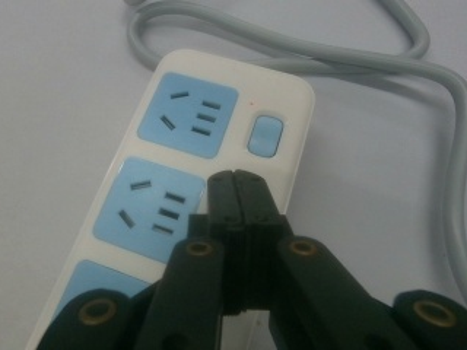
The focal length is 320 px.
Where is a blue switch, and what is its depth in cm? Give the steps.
Location: (264, 134)
Endpoints: (251, 132), (279, 140)
Span in the image = √((279 − 251)² + (140 − 132)²) = 29 px
Actual span ≈ 1.1 cm
Depth = focal length × actual span / span in the image = 320 × 1.1 / 29 = 12.1 cm
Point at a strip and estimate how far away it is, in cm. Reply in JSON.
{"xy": [188, 159], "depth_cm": 12.3}
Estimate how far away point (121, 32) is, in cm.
18.1
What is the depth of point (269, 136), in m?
0.125
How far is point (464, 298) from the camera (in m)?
0.120
